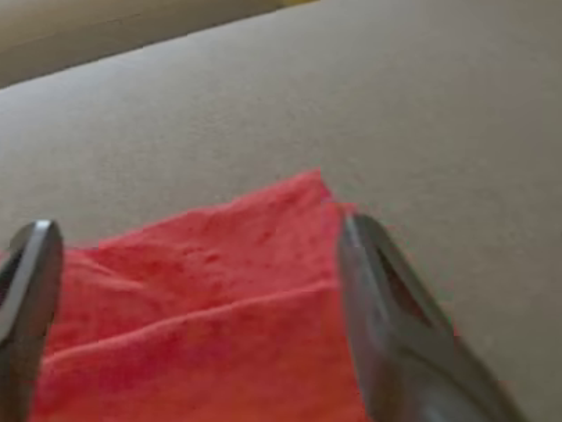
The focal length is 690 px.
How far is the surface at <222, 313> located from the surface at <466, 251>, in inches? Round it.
Best guess: 3 in.
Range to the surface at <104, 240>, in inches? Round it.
Close to 10 in.
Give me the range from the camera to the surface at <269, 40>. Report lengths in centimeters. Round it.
38 cm from the camera.
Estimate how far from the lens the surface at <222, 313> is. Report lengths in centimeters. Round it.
The depth is 20 cm.
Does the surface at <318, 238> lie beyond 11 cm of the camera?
Yes
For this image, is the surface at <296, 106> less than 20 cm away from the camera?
No
